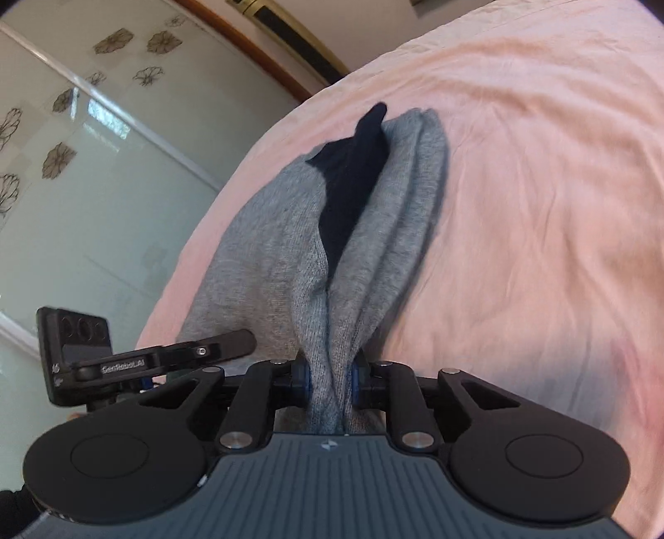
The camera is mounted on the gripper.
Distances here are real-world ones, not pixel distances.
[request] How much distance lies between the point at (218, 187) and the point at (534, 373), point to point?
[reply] 1.138 metres
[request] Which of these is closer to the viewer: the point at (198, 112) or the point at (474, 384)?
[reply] the point at (474, 384)
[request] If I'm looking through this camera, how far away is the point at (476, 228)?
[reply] 0.172 metres
